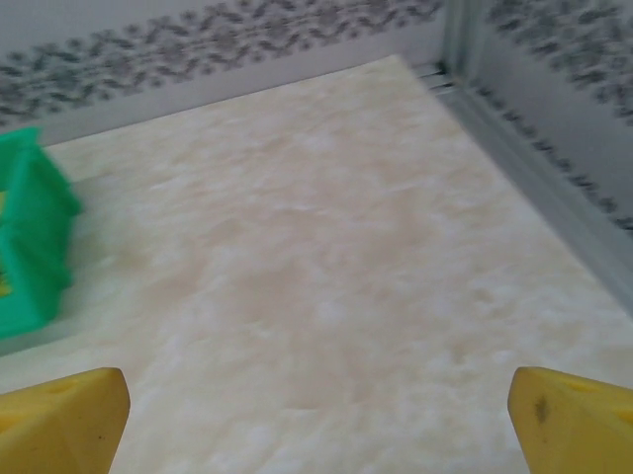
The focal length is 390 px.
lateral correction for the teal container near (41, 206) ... Left
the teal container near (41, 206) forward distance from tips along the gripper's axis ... 22.8 centimetres
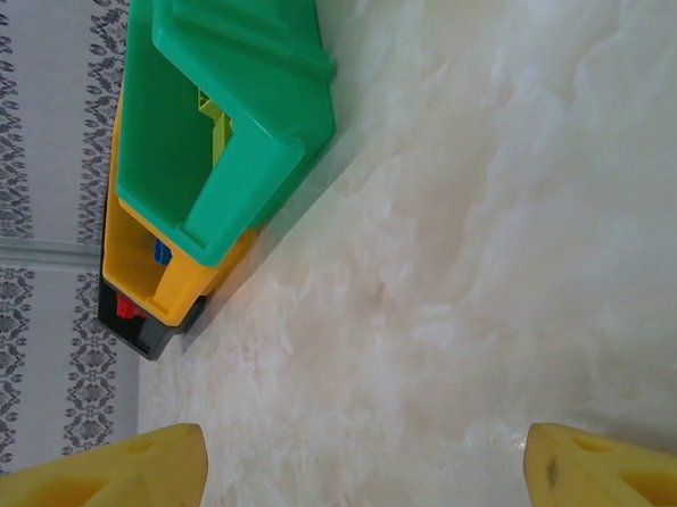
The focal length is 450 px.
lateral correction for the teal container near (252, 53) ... Left
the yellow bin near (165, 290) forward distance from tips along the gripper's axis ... 21.6 centimetres
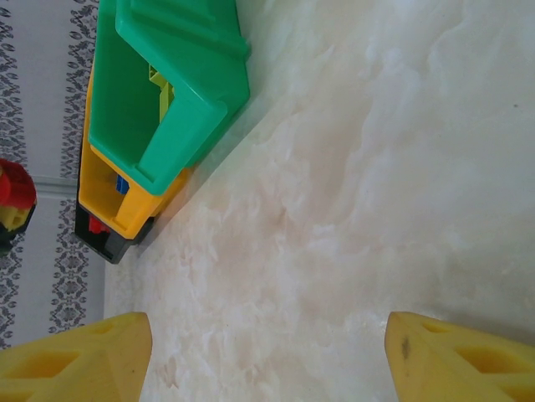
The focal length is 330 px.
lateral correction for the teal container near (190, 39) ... Left
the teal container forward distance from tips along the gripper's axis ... 13.8 centimetres
